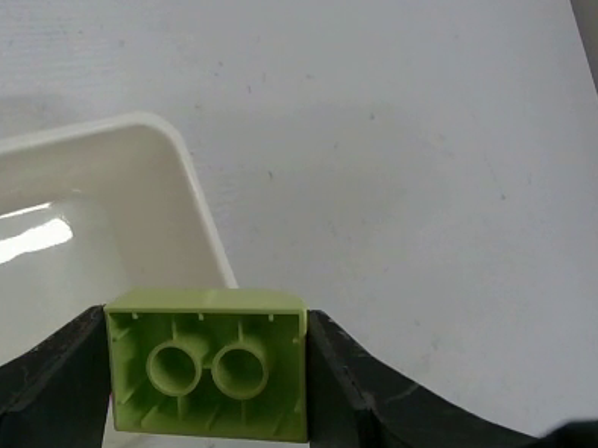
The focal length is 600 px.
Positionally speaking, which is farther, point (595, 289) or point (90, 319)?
point (595, 289)

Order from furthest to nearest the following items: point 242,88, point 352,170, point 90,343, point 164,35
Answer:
point 352,170 > point 242,88 > point 164,35 > point 90,343

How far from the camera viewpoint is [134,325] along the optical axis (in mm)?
131

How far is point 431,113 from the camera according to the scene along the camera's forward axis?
1.268 ft

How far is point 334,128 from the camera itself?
330mm

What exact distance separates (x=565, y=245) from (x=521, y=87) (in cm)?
12.1

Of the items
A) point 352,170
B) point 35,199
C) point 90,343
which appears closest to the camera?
point 90,343

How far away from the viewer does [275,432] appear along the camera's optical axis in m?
0.131

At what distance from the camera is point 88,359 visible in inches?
4.52

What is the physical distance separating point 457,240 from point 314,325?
26.4 centimetres

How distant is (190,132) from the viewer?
10.67 inches

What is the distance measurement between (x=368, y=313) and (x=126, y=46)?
17.8cm

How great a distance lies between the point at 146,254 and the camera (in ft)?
0.728

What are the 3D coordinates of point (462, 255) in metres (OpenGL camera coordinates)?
(0.100, -0.020, -0.376)

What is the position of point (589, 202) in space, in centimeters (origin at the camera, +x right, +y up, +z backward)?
(22.9, 1.6, -49.3)

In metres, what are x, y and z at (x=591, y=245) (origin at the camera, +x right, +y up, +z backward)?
(0.225, -0.017, -0.481)

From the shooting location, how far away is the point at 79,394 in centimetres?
10.6

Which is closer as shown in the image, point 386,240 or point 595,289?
point 386,240

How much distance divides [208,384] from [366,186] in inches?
8.61

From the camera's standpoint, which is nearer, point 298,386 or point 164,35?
point 298,386

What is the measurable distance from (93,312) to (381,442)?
0.279 ft

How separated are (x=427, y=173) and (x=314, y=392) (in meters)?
0.265

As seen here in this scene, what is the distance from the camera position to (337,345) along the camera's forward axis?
117 mm
